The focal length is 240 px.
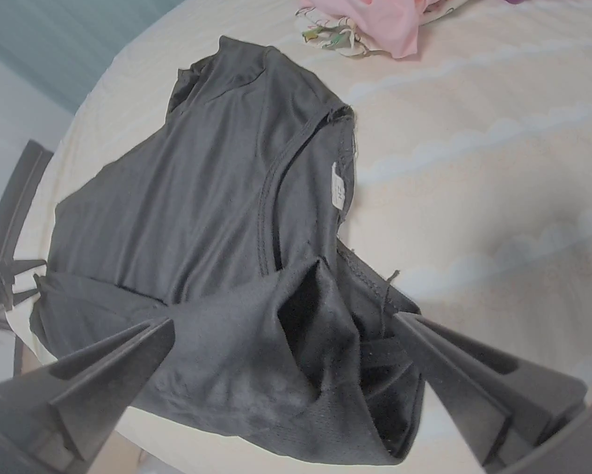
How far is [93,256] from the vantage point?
25.9cm

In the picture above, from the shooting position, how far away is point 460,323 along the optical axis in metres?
0.113

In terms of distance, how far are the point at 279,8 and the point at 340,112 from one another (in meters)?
0.302

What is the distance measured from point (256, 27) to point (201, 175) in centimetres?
28.2

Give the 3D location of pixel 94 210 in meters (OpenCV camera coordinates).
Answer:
(-0.310, -0.031, 0.299)

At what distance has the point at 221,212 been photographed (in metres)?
0.192

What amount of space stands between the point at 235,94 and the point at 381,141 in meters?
0.175

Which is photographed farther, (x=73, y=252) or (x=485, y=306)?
(x=73, y=252)

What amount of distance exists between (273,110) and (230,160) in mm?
61

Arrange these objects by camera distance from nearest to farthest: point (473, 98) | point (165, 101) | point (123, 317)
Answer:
point (473, 98), point (123, 317), point (165, 101)

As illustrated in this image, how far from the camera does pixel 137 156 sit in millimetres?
289

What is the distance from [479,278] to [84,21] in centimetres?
221.5

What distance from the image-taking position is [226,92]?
0.805ft

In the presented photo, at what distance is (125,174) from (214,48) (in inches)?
10.37

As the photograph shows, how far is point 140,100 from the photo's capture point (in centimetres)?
39.0

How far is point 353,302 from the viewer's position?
0.446 ft

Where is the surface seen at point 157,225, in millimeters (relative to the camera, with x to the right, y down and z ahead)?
(-141, -8, 224)

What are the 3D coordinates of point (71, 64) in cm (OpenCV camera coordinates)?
(-178.8, -130.7, 112.4)

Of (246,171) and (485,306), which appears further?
(246,171)

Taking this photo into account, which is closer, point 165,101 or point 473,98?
point 473,98

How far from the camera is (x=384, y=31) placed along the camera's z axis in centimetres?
14.9

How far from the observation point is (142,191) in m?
0.250

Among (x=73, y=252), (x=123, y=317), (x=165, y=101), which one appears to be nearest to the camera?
(x=123, y=317)
